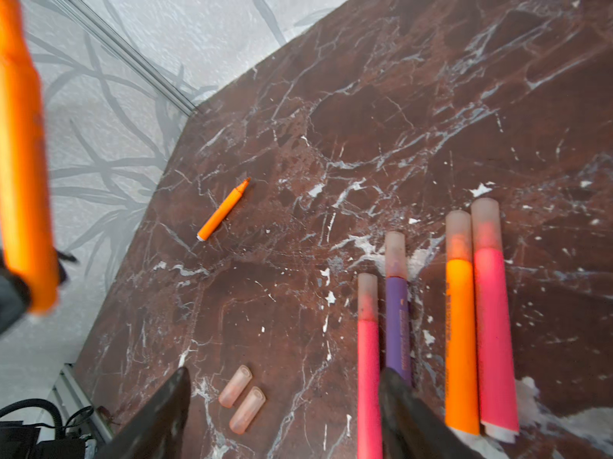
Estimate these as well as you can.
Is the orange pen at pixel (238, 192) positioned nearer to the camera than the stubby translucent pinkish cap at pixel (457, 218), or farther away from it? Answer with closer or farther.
farther
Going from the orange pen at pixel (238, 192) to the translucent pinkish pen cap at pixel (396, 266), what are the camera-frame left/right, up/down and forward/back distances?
right 6.1 inches, down 3.2 inches, back 7.9 inches
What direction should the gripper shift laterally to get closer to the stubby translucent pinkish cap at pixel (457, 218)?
right
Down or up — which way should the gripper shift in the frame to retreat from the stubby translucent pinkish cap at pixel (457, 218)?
down
